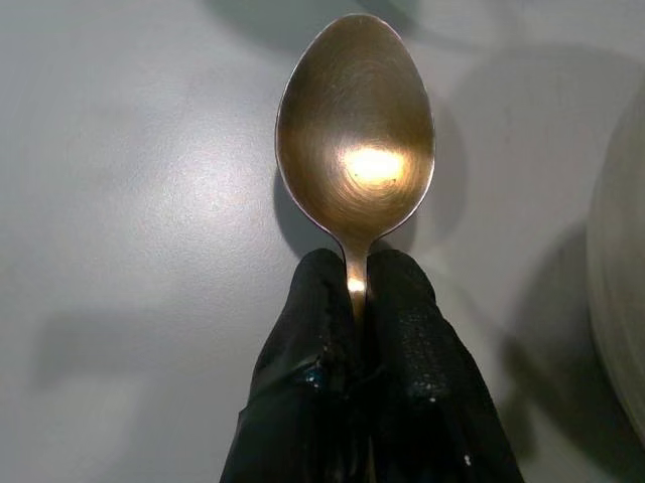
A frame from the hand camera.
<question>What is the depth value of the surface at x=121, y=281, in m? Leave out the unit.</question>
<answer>0.114</answer>
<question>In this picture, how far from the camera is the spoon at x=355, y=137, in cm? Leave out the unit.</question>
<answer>10.8</answer>
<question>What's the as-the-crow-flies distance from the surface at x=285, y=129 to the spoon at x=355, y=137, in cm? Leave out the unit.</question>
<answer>1.8</answer>
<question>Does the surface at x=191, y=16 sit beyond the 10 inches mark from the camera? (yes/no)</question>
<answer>no</answer>
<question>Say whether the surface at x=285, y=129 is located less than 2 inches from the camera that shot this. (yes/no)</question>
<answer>no</answer>
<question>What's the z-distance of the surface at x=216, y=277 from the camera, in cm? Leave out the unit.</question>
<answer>11.5</answer>
